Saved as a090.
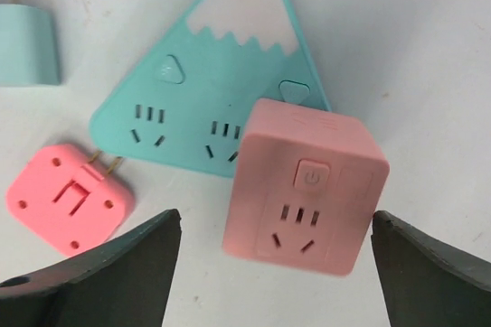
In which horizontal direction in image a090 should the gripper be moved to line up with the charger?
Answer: left
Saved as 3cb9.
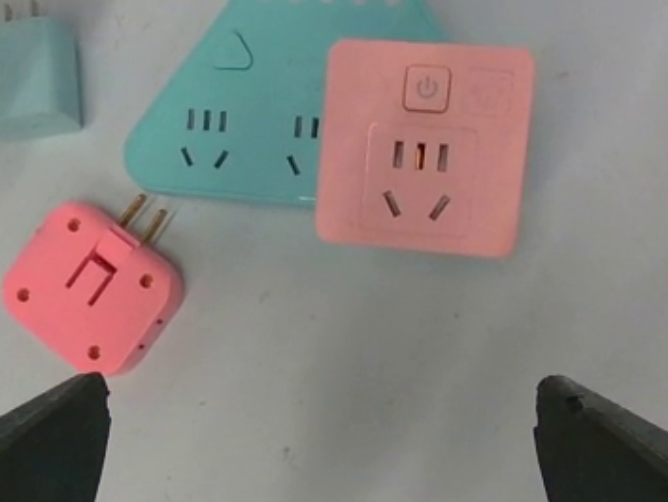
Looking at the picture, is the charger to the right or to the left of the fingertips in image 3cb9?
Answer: left
